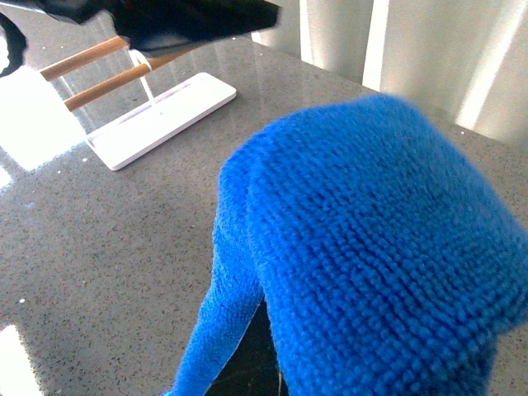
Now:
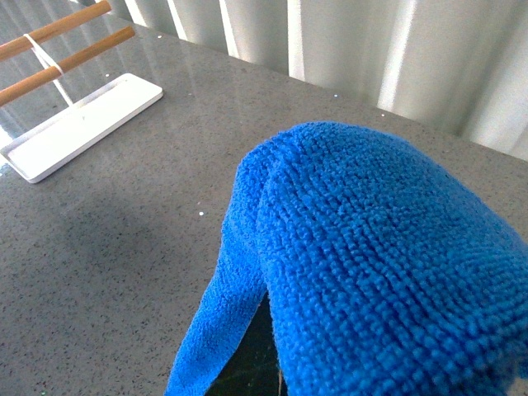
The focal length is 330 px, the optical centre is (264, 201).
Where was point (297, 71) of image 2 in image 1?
[372, 80]
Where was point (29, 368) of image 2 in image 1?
[106, 342]
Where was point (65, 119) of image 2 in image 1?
[144, 112]
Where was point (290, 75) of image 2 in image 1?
[364, 84]
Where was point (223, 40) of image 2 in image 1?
[298, 44]
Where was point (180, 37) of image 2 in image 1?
[254, 40]
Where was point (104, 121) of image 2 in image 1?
[180, 117]
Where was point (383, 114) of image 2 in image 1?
[462, 132]
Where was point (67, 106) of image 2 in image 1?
[147, 100]
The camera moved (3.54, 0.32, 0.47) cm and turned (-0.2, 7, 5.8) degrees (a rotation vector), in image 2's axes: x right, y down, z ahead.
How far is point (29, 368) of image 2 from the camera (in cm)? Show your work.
Match in image 1: (106, 342)
Lens distortion: small
Corrected for the turn = (106, 342) rotated by (0.2, -7, -5.8) degrees = (70, 368)
Parallax in x = 70 - 29 = 41 px
Pixels from centre = 70 - 264 = -194 px
Depth = (focal length * move right - pixels from centre * move ahead) / parallax = (330 * 3.54 - (-194) * 0.47) / 41 = (1168.2 - (-91.18)) / 41 = 1259.38 / 41 = 30.7 cm
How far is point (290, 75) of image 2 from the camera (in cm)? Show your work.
Match in image 1: (364, 84)
Lens distortion: small
Corrected for the turn = (364, 84) rotated by (0.2, -7, -5.8) degrees = (310, 79)
Parallax in x = 310 - 290 = 20 px
Pixels from centre = 310 - 264 = 46 px
Depth = (focal length * move right - pixels from centre * move ahead) / parallax = (330 * 3.54 - 46 * 0.47) / 20 = (1168.2 - 21.62) / 20 = 1146.58 / 20 = 57.3 cm
